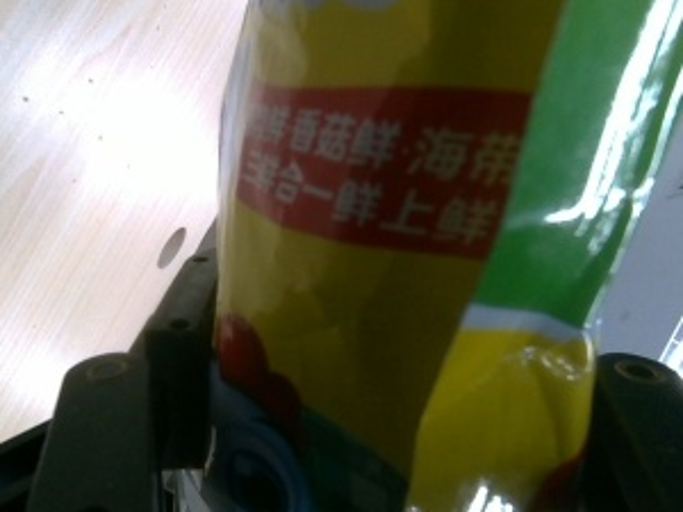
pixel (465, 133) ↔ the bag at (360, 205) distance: 0.013 m.
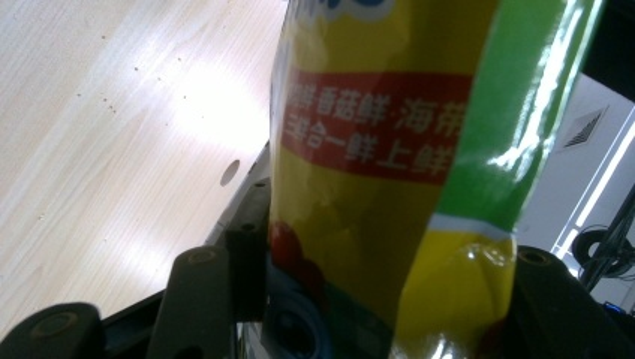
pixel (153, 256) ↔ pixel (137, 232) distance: 0.084 m.
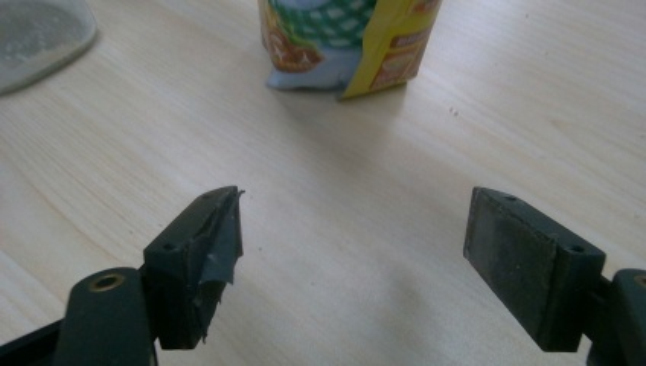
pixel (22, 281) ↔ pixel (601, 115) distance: 0.279 m.
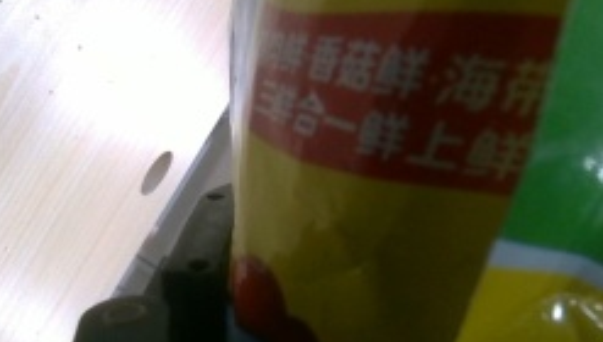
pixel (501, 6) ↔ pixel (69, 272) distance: 0.464 m.
